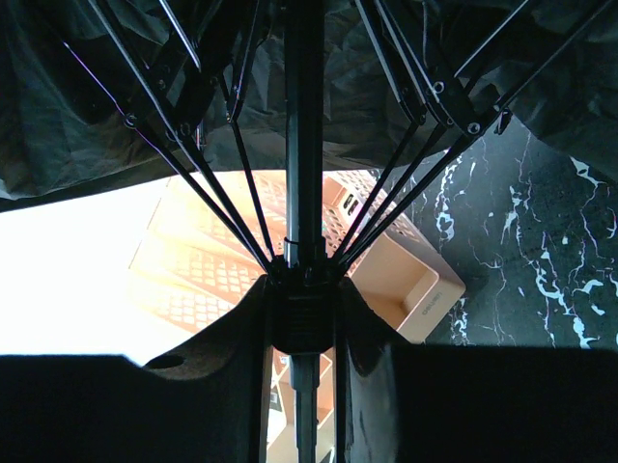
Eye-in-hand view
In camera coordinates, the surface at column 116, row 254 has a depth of 885mm.
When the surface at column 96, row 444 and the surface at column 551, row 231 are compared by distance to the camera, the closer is the surface at column 96, row 444.
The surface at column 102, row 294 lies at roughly 837mm from the camera.
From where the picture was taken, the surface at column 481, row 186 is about 465mm away.
